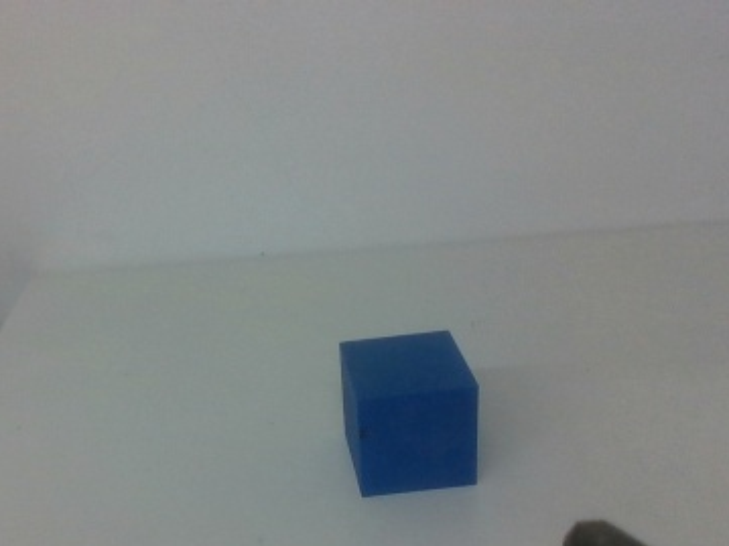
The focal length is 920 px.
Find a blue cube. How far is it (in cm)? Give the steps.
Pixel: (409, 378)
Endpoints: (403, 335), (421, 490)
Apparent size = sqrt((421 - 403)^2 + (490 - 335)^2) = 156 px
True size ≈ 6.8 cm
Depth = focal length * true size / apparent size = 920 * 6.8 / 156 = 40.1 cm
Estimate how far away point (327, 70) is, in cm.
58.1
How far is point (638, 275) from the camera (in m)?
0.562
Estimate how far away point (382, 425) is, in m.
0.380
